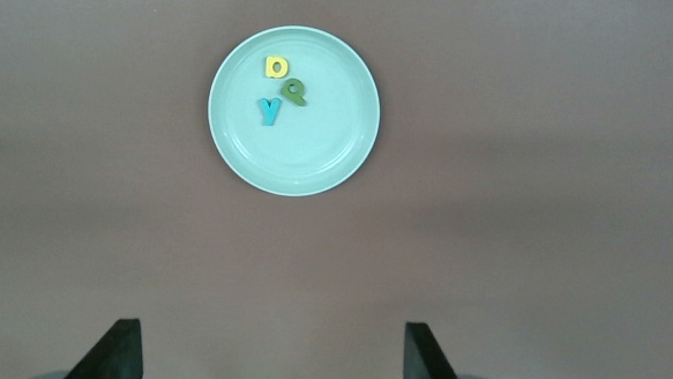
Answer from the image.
To be level with the blue plate at (289, 149), the gripper must still advance 39.6 cm.
